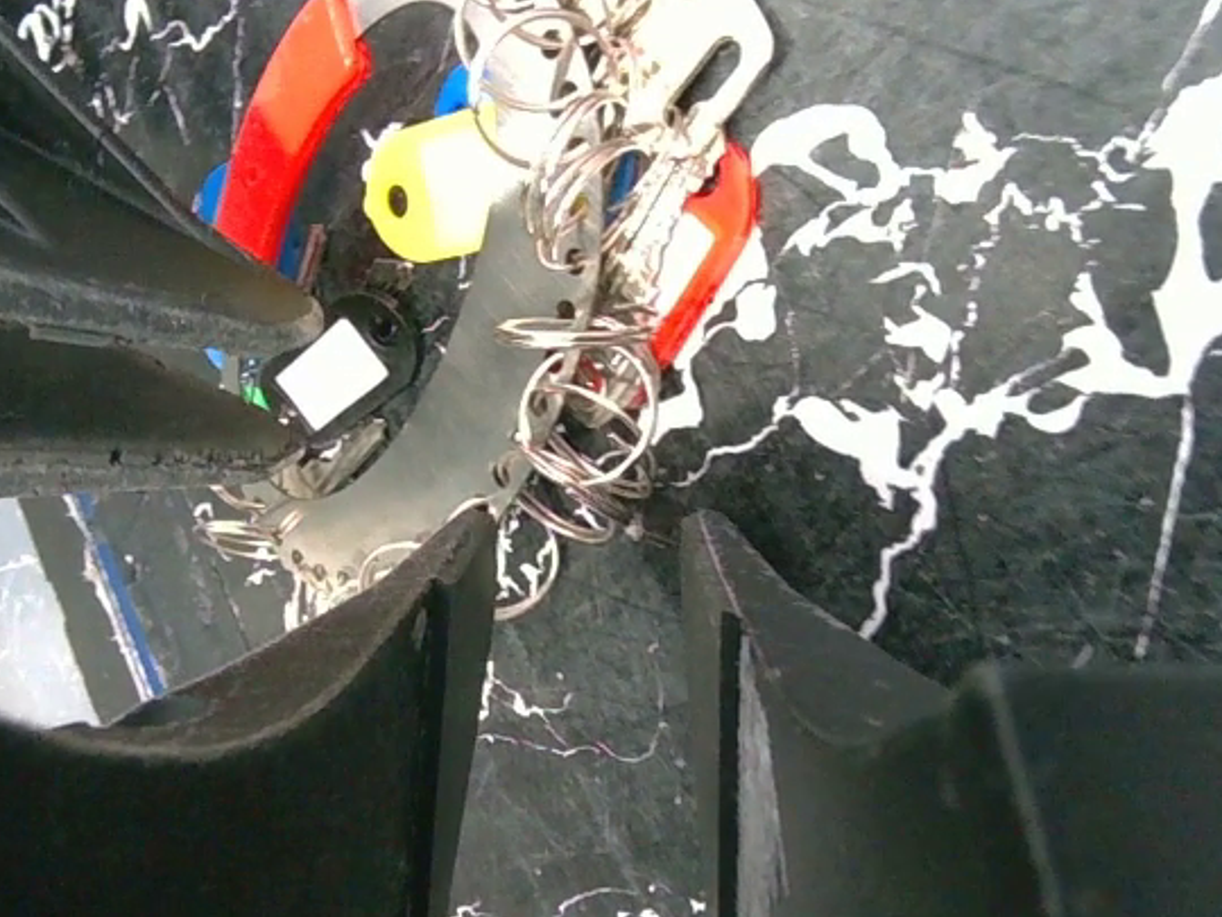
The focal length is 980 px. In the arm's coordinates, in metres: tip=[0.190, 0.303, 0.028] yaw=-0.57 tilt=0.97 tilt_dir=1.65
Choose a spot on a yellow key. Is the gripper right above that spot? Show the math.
Yellow key: at (437, 173)
Going straight down, the gripper lands at: (648, 511)
Error right in the image ≈ -0.026 m
Error up in the image ≈ 0.054 m
Image right, in the arm's axes = (cos(yaw), sin(yaw)) = (cos(-0.57), sin(-0.57)) = (0.842, -0.540)
Image up, in the arm's axes = (-sin(yaw), cos(yaw)) = (0.540, 0.842)
Move = error right × image right + error up × image up = -0.026 × (0.842, -0.540) + 0.054 × (0.540, 0.842) = (0.007, 0.060) m
Target = tip + move = (0.190, 0.303) + (0.007, 0.060) = (0.197, 0.363) m
Distance to move = √(0.007² + 0.060²) = 0.060 m
Lined up (within 0.02 m)? 0.060 ≥ 0.02, so no
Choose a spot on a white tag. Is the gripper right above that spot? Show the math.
White tag: at (336, 372)
Going straight down, the gripper lands at: (648, 511)
Error right in the image ≈ -0.075 m
Error up in the image ≈ 0.019 m
Image right, in the arm's axes = (cos(yaw), sin(yaw)) = (cos(-0.57), sin(-0.57)) = (0.842, -0.540)
Image up, in the arm's axes = (-sin(yaw), cos(yaw)) = (0.540, 0.842)
Move = error right × image right + error up × image up = -0.075 × (0.842, -0.540) + 0.019 × (0.540, 0.842) = (-0.053, 0.056) m
Target = tip + move = (0.190, 0.303) + (-0.053, 0.056) = (0.137, 0.359) m
Distance to move = √((-0.053)² + 0.056²) = 0.077 m
Lined up (within 0.02 m)? 0.077 ≥ 0.02, so no
